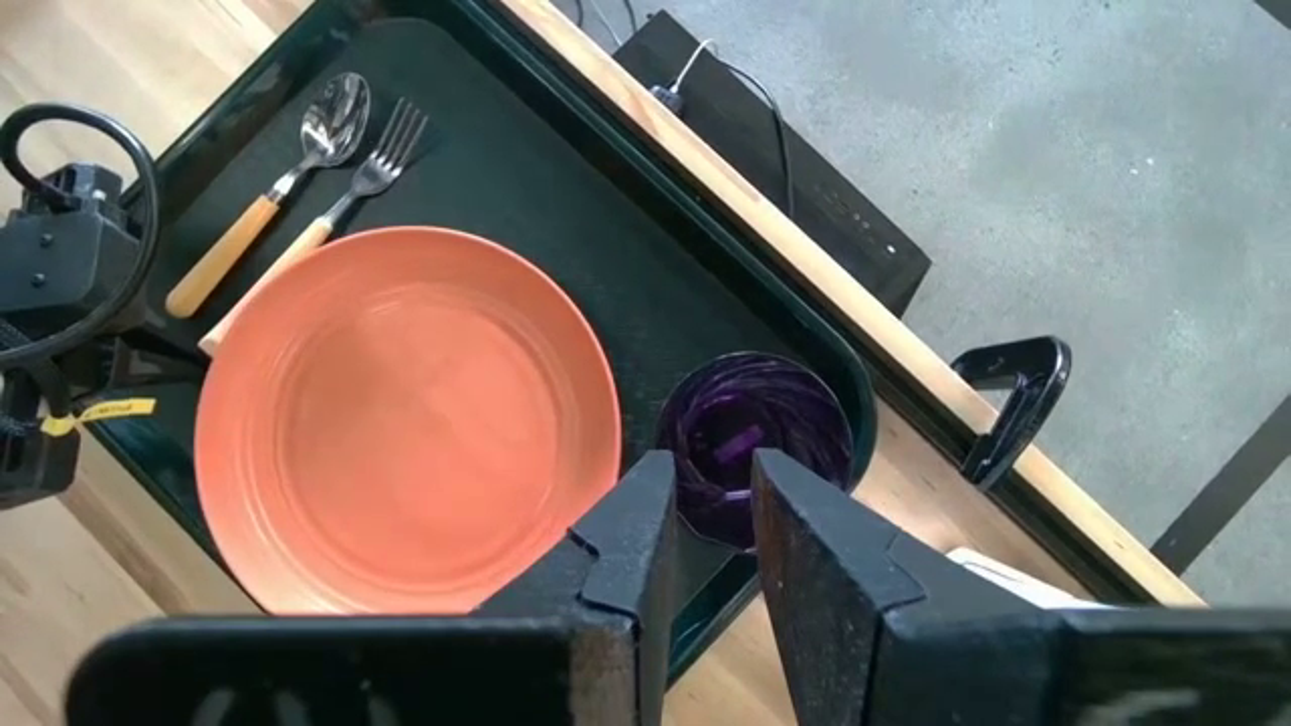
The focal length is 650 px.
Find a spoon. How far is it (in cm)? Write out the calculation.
Pixel: (333, 122)
Edge pixels: (195, 312), (366, 80)
Span in pixels = √((366 − 195)² + (312 − 80)²) = 288 px
Actual span ≈ 18.5 cm
Distance = focal length × actual span ÷ span in pixels = 650 × 18.5 ÷ 288 = 41.8 cm
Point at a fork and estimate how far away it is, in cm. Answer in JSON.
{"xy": [378, 172], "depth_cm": 42.0}
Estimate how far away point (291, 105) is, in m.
0.427
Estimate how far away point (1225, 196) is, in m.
1.273
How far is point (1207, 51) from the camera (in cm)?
129.9
